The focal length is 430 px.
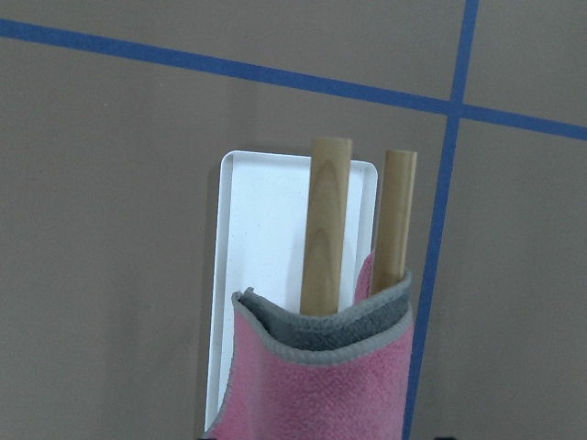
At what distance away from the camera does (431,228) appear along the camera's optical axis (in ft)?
1.02

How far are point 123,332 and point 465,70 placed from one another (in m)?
0.29

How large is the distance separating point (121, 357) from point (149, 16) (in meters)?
0.22

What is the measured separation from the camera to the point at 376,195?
11.80 inches

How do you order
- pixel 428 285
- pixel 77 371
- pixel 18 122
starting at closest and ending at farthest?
1. pixel 18 122
2. pixel 77 371
3. pixel 428 285

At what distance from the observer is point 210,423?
29.2 cm

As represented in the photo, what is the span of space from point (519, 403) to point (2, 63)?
1.433 feet

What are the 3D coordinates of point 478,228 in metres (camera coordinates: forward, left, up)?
(0.319, -0.138, -0.005)

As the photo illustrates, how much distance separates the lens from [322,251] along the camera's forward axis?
0.503 feet

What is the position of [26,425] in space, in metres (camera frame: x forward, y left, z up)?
(0.270, 0.171, -0.130)

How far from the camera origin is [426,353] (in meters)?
0.32

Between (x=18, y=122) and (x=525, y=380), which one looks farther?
(x=525, y=380)

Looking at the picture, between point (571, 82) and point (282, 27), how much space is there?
0.732ft

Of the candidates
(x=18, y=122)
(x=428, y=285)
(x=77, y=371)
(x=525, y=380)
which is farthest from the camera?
(x=525, y=380)

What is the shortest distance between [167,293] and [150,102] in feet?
0.40

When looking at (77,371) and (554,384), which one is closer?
(77,371)

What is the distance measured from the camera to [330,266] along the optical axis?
0.15m

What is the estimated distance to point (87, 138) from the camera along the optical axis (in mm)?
259

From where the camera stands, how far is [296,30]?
0.28m

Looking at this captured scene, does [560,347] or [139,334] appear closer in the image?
[139,334]

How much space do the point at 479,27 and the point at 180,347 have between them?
0.997 feet

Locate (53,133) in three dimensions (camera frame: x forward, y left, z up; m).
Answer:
(0.255, 0.144, 0.053)

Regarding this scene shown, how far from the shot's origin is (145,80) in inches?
10.32
